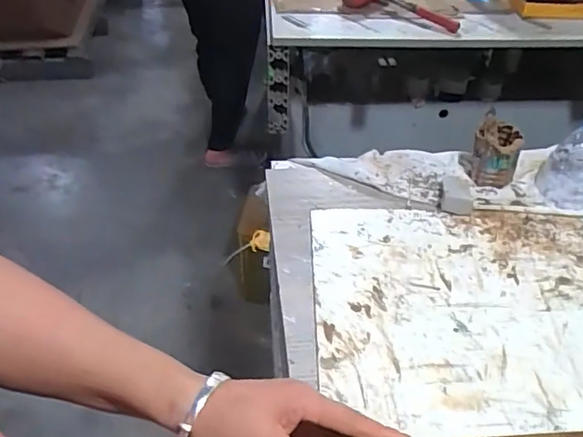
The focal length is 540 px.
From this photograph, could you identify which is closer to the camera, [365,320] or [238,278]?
[365,320]

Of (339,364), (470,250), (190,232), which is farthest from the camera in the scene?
(190,232)

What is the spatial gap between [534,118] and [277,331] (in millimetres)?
1529

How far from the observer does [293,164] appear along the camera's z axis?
82.6 cm

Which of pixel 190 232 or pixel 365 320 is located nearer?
pixel 365 320

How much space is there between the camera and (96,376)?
36.3 centimetres

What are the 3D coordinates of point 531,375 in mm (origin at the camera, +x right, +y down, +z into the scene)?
(240, 157, 537)

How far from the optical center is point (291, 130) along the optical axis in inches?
68.13

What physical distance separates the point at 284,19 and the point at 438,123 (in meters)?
0.714

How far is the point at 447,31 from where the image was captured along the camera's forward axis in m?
1.325

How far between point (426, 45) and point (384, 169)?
2.017 ft

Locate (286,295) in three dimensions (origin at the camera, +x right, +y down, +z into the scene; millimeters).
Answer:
(-5, 87, 612)

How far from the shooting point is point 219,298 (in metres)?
1.898

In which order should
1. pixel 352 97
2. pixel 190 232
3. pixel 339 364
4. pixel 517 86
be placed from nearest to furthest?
pixel 339 364 → pixel 517 86 → pixel 352 97 → pixel 190 232

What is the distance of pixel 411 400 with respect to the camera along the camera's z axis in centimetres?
50.9

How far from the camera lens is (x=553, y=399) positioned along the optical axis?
1.697ft

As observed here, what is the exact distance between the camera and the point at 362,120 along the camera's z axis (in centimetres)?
184.6

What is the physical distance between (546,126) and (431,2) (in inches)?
24.20

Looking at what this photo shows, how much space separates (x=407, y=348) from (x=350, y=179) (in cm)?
30.0

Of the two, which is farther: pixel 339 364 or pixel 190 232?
pixel 190 232

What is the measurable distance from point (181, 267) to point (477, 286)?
1576 millimetres

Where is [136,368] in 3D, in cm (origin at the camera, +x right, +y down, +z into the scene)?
(-10.4, 10.1, 36.5)

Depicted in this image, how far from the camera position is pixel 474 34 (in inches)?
54.55
